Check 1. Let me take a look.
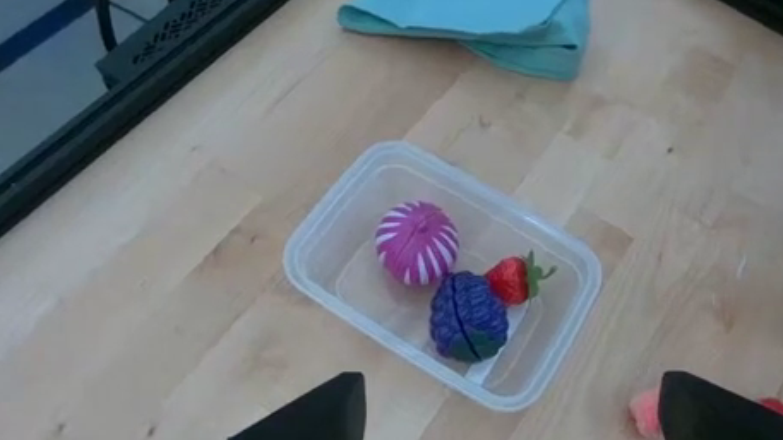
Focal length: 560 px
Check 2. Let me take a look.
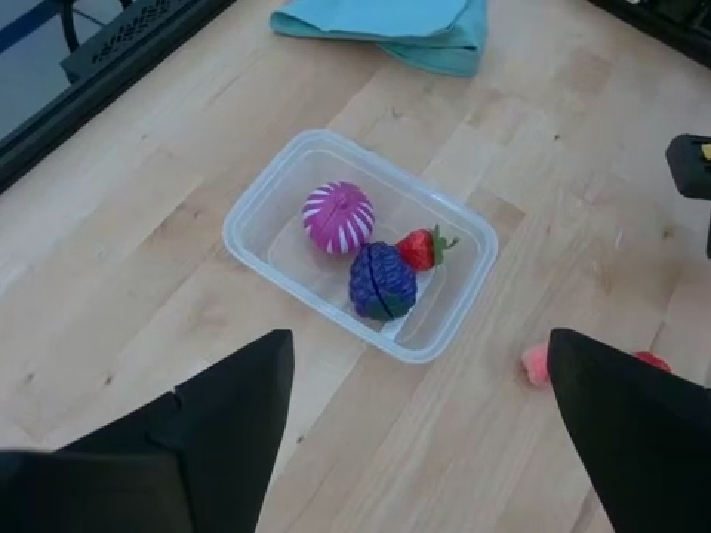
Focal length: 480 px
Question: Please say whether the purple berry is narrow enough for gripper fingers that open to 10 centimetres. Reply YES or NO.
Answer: YES

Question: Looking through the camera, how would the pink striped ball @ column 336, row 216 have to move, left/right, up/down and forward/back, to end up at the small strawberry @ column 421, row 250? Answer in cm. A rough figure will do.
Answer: 6 centimetres right, 2 centimetres down, 1 centimetre forward

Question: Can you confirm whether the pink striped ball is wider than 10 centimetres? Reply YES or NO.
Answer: NO

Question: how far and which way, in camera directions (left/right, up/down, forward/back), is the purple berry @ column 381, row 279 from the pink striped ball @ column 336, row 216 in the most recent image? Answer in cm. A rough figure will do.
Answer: 3 centimetres right, 4 centimetres down, 1 centimetre back

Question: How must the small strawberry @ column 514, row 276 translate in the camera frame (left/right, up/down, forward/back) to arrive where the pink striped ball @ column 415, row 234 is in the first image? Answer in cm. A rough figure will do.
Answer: 6 centimetres left, 3 centimetres up, 1 centimetre back

